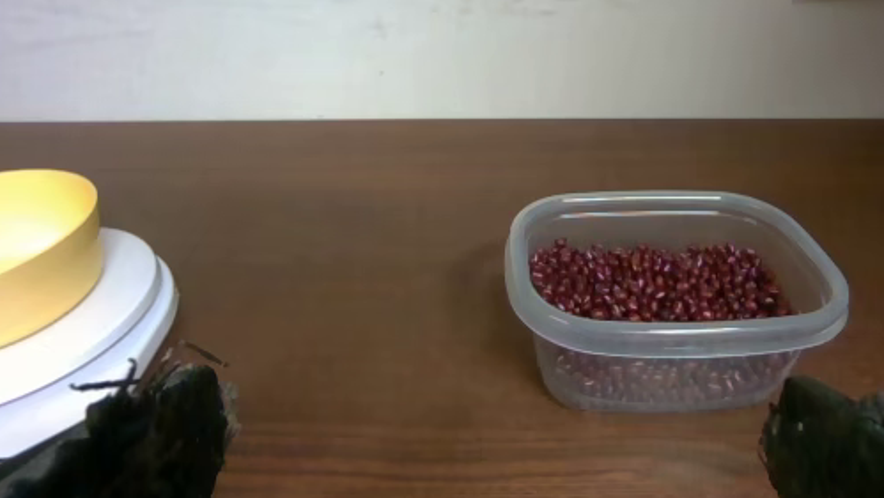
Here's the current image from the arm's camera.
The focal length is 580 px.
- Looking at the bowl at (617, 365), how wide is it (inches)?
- 6.0 in
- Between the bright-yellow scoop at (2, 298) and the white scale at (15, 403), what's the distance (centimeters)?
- 5.0 cm
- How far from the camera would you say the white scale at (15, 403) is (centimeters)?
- 26.5 cm
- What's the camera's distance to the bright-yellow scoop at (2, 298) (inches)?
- 10.2 in
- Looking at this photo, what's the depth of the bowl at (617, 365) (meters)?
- 0.269 m
